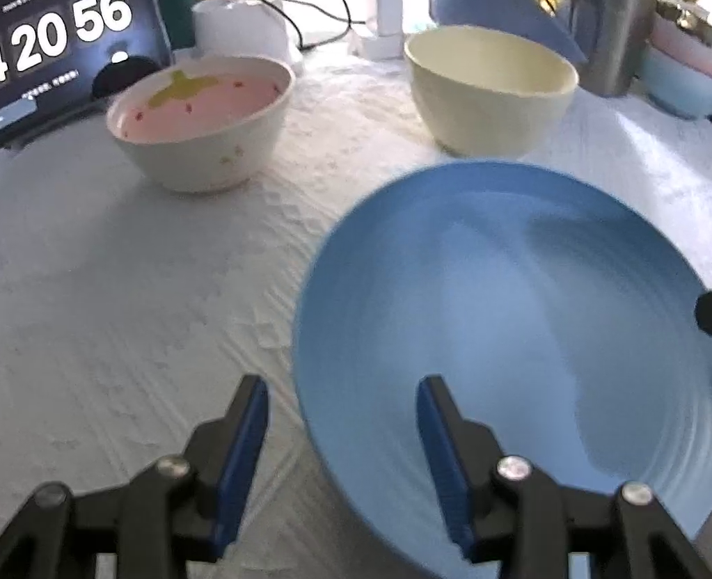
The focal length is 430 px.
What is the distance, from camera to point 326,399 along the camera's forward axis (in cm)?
11.4

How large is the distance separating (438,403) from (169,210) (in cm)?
21.1

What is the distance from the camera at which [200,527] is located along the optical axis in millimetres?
66

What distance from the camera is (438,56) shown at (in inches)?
11.12

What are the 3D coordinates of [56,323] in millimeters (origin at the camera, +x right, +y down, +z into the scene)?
(-161, 20, 188)

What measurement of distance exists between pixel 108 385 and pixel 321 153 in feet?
0.65

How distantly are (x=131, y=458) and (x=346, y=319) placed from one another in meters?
0.11

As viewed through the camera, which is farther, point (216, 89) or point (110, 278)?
point (216, 89)

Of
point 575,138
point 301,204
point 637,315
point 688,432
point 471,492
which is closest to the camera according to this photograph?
point 471,492

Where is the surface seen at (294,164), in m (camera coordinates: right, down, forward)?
(-0.041, -0.083, 0.272)

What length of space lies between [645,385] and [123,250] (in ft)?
0.88

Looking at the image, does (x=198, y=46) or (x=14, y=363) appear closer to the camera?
(x=14, y=363)

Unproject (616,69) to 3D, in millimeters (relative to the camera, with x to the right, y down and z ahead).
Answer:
(262, -215, 324)

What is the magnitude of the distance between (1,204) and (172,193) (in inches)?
6.58

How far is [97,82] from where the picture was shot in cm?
31.4

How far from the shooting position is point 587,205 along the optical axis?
0.17 meters

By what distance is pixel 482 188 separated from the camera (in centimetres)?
17.6

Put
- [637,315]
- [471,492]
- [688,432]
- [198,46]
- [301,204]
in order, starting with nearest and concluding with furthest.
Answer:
[471,492]
[688,432]
[637,315]
[301,204]
[198,46]

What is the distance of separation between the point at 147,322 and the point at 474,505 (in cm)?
17.5

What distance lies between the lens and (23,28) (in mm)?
253

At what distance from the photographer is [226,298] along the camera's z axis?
20.2 centimetres

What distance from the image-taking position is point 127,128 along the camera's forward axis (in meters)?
0.23

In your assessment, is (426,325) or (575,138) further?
(575,138)
